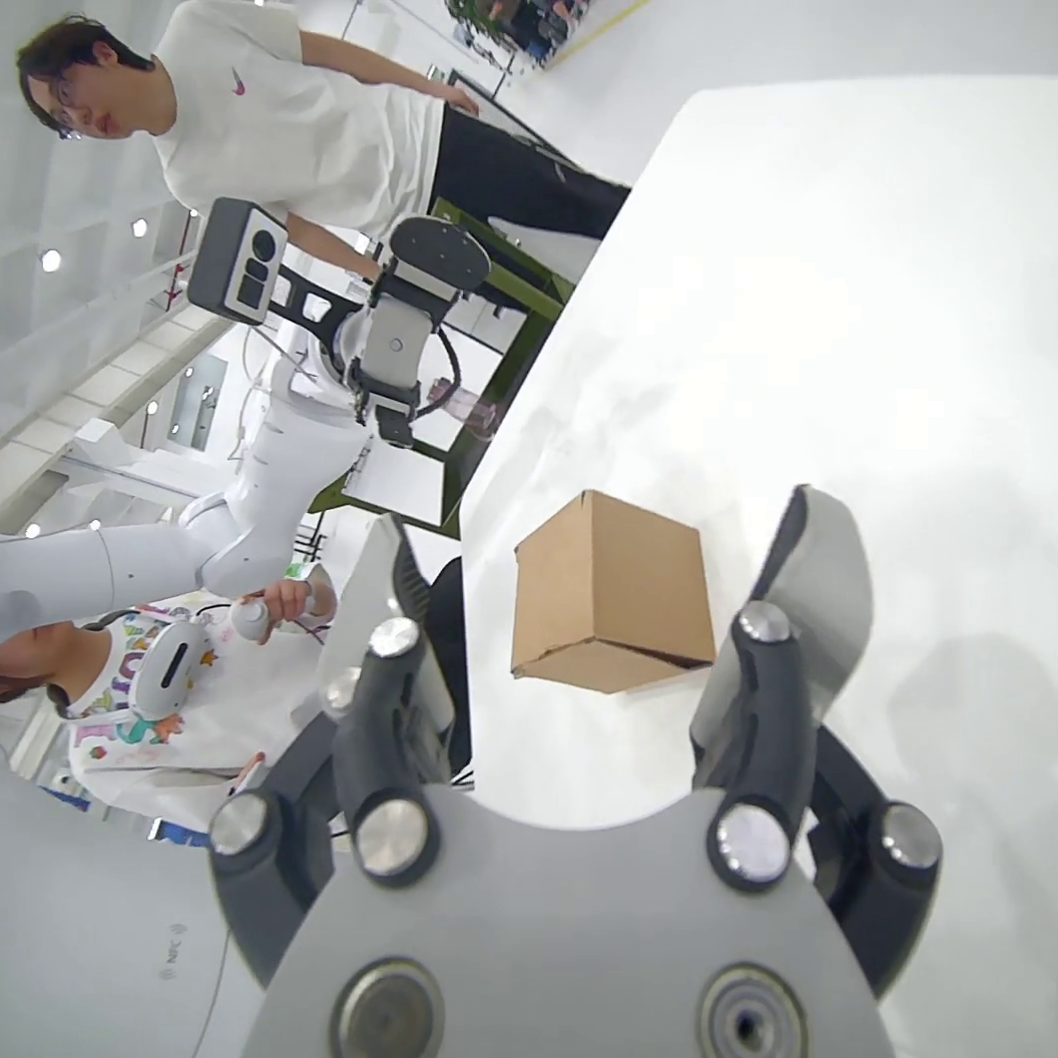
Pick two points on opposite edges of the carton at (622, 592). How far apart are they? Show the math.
Actual span ≈ 11.1 cm
Endpoints: (516, 587), (707, 596)
Span in the image = sqrt((707 - 516)^2 + (596 - 587)^2) = 191 px
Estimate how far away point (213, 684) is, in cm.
74.8
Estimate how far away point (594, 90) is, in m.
2.514
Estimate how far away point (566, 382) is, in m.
0.521
